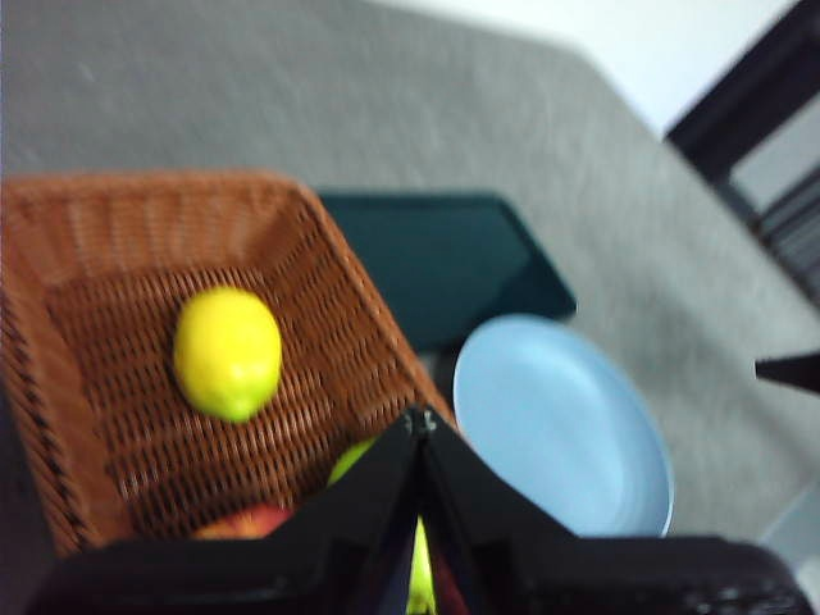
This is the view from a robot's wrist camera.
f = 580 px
[request] Lateral offset direction of the lemon at (228, 352) relative to the TCP: left or right? Use a full sentence.
[reply] To grasp the lemon at (228, 352), the jaws have to slide left.
[request] In which lateral direction, left or right, does the basket at (77, 245) sit relative to the gripper? Use a full sentence.
[reply] Measured against the claw, the basket at (77, 245) lies left.
